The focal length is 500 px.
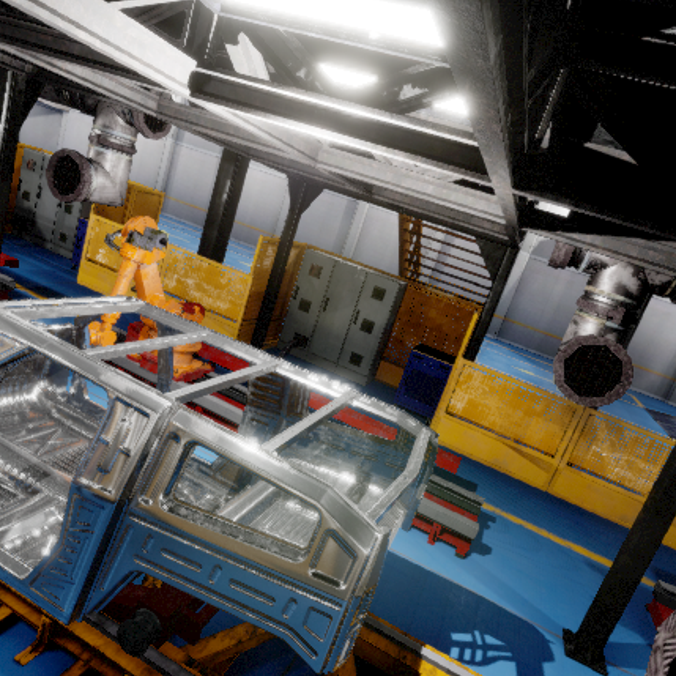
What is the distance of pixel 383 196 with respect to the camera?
22.5 feet

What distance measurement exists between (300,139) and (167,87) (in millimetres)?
1708

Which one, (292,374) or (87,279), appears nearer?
(292,374)

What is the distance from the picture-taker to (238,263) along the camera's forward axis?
20.5 metres

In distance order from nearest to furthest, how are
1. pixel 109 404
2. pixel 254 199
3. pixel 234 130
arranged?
pixel 109 404
pixel 234 130
pixel 254 199

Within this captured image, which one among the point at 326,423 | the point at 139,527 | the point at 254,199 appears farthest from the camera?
the point at 254,199

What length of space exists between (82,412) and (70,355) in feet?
7.89

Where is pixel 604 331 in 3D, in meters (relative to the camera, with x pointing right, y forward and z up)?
(2.32, 4.36, 0.05)

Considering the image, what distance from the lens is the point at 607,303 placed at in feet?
14.2

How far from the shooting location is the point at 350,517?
2219mm

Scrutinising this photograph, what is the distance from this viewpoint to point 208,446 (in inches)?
96.2

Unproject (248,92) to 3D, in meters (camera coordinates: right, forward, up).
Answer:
(-0.53, 3.01, 1.45)

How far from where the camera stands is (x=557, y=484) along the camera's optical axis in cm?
785

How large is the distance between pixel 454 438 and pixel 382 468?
478cm

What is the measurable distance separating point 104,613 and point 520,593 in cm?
398

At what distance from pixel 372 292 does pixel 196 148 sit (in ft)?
73.1

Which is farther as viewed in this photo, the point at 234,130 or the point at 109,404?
the point at 234,130

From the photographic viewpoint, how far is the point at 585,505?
25.4 feet

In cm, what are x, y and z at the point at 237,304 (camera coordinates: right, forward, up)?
(-189, 953, 61)

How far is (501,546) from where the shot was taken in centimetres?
591

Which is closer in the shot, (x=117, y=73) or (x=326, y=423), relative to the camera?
(x=117, y=73)

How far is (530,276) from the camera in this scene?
74.8 ft

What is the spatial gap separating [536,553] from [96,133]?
23.6ft
